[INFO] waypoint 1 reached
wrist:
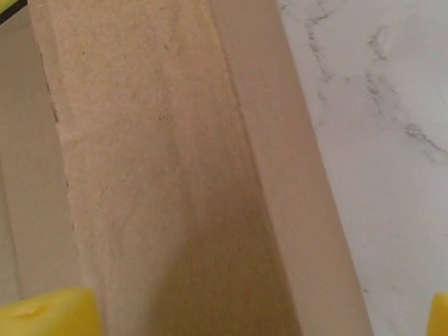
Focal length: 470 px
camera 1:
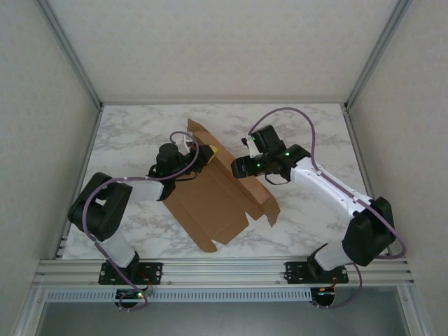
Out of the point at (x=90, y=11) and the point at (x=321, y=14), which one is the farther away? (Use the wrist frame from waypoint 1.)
the point at (x=321, y=14)
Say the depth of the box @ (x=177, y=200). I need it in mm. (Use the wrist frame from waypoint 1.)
107 mm
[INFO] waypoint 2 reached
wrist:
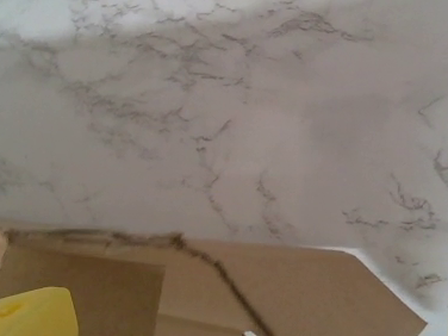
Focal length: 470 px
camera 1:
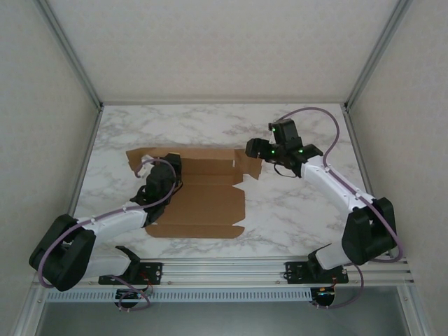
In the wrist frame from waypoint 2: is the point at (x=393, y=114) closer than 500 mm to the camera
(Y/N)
Y
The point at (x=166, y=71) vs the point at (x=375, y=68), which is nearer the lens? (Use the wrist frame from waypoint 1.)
the point at (x=166, y=71)
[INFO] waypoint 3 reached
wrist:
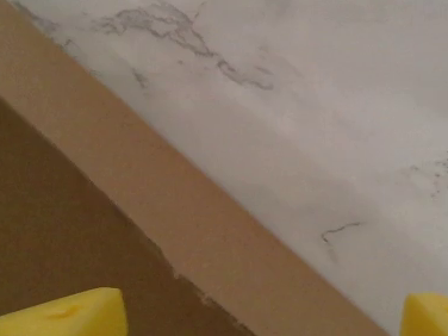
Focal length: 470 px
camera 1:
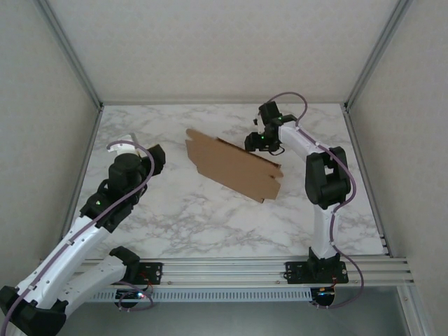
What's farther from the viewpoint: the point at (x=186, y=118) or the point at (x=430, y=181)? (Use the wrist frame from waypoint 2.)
the point at (x=186, y=118)
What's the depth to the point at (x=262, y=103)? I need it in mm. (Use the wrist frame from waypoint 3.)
151 mm
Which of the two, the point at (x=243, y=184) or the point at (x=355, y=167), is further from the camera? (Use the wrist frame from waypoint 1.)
the point at (x=355, y=167)
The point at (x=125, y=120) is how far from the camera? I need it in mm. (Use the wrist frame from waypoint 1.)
112 mm
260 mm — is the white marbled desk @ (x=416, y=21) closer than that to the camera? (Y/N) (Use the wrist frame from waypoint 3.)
Y
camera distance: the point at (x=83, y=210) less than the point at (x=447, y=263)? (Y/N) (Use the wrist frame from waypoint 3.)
N
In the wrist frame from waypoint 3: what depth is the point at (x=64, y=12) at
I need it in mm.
168 mm
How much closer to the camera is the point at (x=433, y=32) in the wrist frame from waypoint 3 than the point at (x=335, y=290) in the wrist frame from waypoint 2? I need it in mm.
115 mm
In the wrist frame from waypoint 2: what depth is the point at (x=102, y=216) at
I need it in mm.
343 mm
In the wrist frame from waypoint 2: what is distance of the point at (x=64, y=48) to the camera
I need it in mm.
387 mm
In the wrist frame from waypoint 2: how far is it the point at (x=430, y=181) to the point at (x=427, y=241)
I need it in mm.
30 mm
